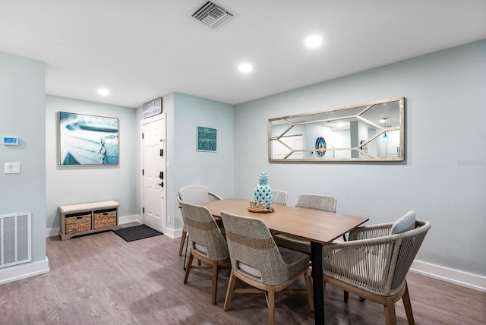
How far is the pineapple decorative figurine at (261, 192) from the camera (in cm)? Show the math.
Edge pixels: (264, 172), (262, 203)
Real span ≈ 32.4 cm
Apparent span = √((264 - 262)² + (203 - 172)²) = 31 px
Focal length ≈ 240 px
Distance from the camera = focal length × real span / apparent span = 240 × 32.4 / 31 = 250.8 cm
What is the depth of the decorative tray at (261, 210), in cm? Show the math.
Edge pixels: (248, 210), (274, 210)
Real span ≈ 26.4 cm
Apparent span = 274 - 248 = 26 px
Distance from the camera = focal length × real span / apparent span = 240 × 26.4 / 26 = 243.7 cm
